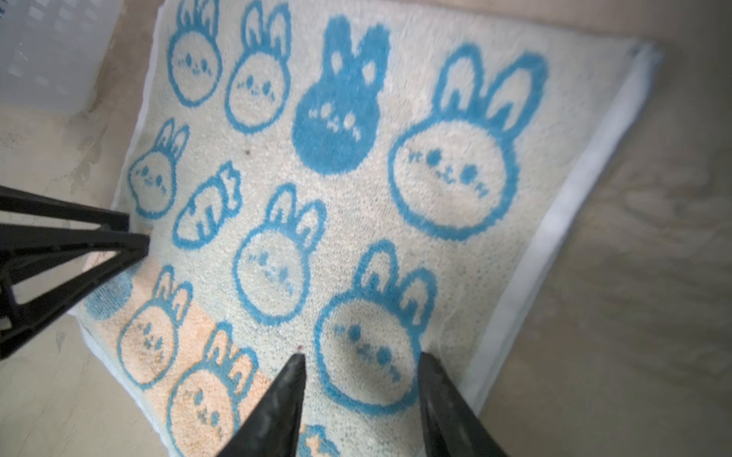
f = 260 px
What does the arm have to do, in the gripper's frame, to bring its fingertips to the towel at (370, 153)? 0.005 m right, 0.063 m up, 0.052 m forward
